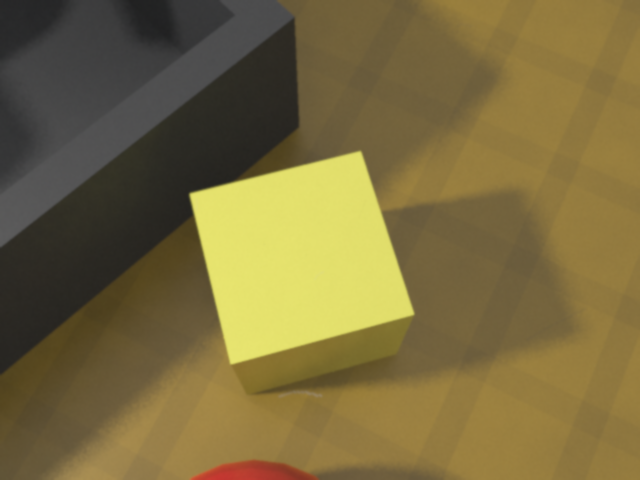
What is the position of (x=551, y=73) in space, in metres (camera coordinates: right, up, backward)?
(0.099, 0.071, -0.336)

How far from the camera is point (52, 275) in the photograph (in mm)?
264

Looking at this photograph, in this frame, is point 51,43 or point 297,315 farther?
point 51,43

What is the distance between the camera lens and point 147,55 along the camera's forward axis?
0.335 m

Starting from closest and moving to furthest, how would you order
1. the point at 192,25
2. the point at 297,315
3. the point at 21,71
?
the point at 297,315, the point at 192,25, the point at 21,71

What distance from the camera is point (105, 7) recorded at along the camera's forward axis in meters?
0.343

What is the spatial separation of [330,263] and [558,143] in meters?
0.133

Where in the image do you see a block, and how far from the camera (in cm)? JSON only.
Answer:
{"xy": [302, 272], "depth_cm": 24.4}

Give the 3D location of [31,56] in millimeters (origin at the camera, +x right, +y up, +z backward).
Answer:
(-123, 78, -335)

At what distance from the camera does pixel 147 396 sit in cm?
28.8

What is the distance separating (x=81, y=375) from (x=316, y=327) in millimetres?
105

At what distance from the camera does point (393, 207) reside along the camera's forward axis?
31.4 centimetres

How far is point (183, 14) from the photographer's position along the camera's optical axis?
298 mm

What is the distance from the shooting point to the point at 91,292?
29.6cm

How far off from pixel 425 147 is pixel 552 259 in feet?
0.223

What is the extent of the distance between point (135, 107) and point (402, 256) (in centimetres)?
12.0

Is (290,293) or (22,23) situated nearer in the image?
(290,293)

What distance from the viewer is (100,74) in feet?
1.088
